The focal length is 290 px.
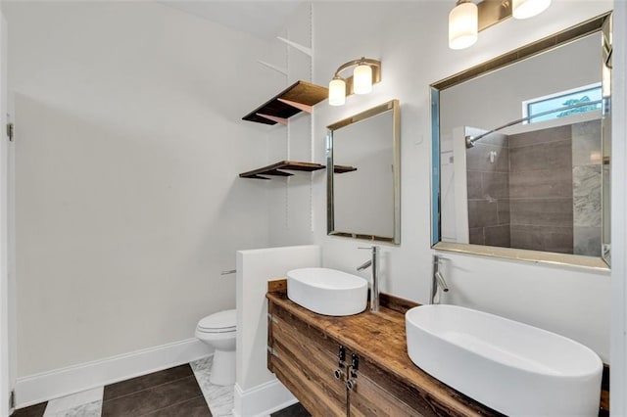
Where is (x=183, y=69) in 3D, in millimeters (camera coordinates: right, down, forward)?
(-1096, -1171, 2461)

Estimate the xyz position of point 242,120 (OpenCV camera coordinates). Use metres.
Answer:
(-0.67, -0.82, 2.73)

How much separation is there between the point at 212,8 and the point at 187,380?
2.96m

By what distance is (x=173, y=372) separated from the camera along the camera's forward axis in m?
2.30

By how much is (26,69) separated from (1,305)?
1682 millimetres

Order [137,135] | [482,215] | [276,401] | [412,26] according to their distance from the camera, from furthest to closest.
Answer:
[137,135] > [276,401] > [412,26] > [482,215]

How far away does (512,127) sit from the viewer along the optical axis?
1.11m

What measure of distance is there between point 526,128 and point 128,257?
2605mm

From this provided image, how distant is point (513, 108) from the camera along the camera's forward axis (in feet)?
3.64

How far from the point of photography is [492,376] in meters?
0.74

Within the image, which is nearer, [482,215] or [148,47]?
[482,215]

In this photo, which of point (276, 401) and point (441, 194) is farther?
point (276, 401)

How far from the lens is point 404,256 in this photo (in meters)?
1.52

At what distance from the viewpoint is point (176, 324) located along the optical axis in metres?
2.43

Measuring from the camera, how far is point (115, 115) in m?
2.20

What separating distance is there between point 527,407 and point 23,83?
9.94 ft

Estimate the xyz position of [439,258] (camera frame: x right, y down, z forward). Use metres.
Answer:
(0.56, 0.22, 1.29)

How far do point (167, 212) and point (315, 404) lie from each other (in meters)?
1.83

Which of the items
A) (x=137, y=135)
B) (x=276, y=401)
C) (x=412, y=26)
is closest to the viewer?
(x=412, y=26)

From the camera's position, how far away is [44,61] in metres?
1.99

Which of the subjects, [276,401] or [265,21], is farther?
[265,21]

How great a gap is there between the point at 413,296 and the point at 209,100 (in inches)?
90.0

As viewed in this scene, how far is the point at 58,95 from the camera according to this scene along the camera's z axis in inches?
79.7
